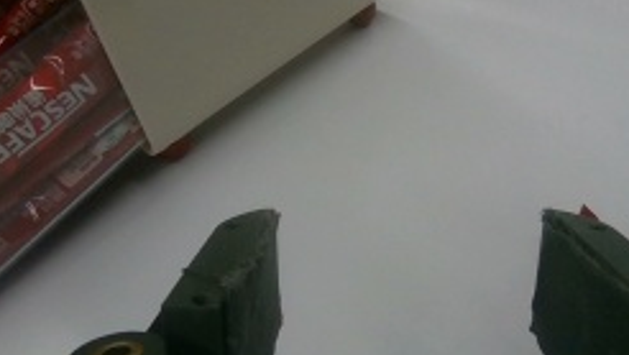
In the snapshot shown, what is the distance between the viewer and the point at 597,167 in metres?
0.209

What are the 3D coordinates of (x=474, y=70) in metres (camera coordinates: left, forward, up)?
(-0.075, 0.259, 0.050)

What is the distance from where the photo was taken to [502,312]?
0.173m

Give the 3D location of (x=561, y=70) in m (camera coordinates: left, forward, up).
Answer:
(-0.114, 0.251, 0.049)

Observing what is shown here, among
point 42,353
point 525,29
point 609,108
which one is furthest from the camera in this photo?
point 525,29

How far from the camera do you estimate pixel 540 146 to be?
0.723ft

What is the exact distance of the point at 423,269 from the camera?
0.617 feet

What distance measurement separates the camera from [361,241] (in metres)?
0.200

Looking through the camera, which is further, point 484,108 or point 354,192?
point 484,108

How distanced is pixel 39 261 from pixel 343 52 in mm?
165

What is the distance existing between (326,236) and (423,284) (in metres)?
0.041

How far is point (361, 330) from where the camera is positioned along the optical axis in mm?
176

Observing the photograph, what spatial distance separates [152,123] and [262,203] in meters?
0.050

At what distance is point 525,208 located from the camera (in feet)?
0.656

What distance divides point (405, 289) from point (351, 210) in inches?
1.58

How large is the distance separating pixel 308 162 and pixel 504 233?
0.277 ft

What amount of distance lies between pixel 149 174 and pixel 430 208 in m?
0.117

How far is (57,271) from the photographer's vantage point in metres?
0.210

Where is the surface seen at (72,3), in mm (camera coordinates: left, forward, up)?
(79, 193, 57)

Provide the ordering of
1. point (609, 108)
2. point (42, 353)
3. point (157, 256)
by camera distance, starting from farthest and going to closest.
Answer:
point (609, 108) → point (157, 256) → point (42, 353)

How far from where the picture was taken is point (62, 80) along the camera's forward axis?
0.600ft

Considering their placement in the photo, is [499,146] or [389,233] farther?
[499,146]

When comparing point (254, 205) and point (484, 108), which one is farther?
point (484, 108)
